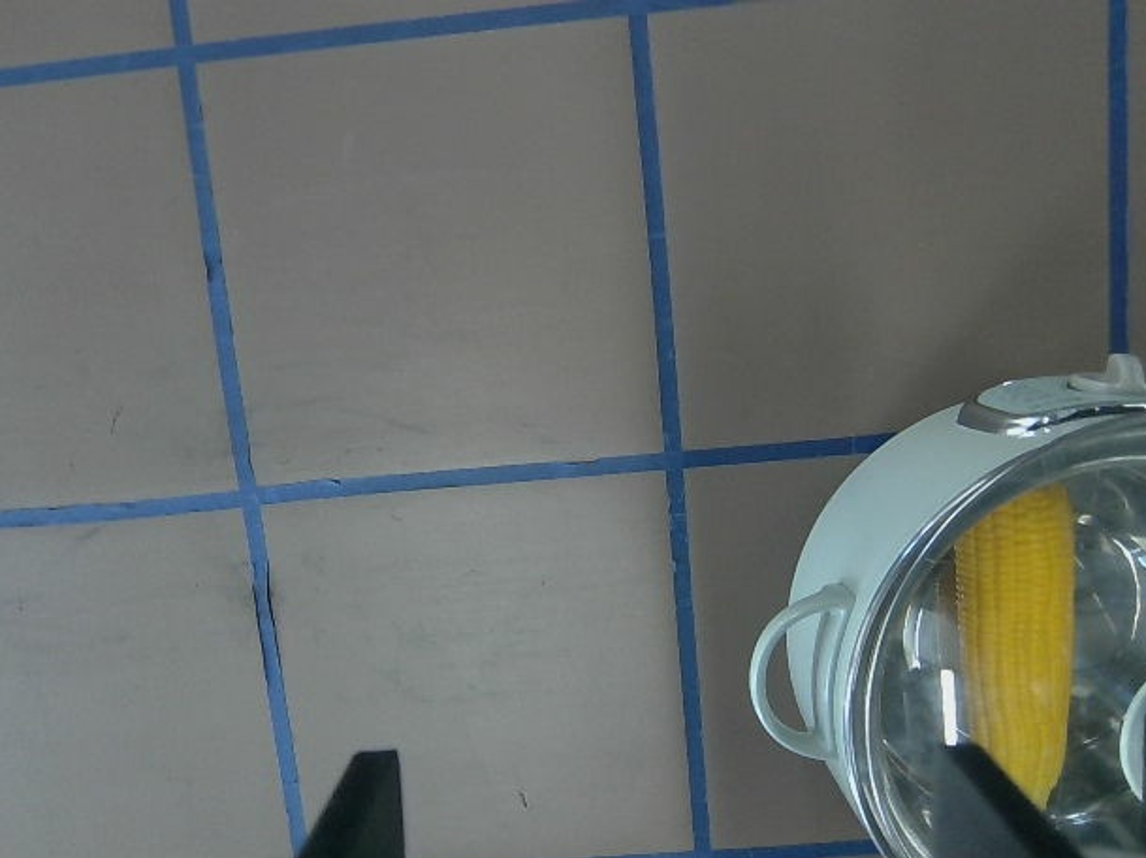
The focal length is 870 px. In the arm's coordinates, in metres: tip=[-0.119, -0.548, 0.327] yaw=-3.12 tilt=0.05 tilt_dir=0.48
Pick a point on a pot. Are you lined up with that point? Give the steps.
Pot: at (870, 508)
Spot straight below the gripper: (643, 482)
Offset right in the image ≈ 0.102 m
Offset up in the image ≈ 0.002 m
Image right, in the arm's axes = (cos(yaw), sin(yaw)) = (cos(-3.12), sin(-3.12)) = (-1.000, -0.022)
Image up, in the arm's axes = (-sin(yaw), cos(yaw)) = (0.022, -1.000)
Move = offset right * image right + offset up * image up = 0.102 * (-1.000, -0.022) + 0.002 * (0.022, -1.000) = (-0.102, -0.004) m
New position = tip + move = (-0.119, -0.548) + (-0.102, -0.004) = (-0.221, -0.552) m
Distance to move = sqrt((-0.102)^2 + (-0.004)^2) = 0.102 m
Lined up (within 0.02 m)? 0.102 >= 0.02, so no
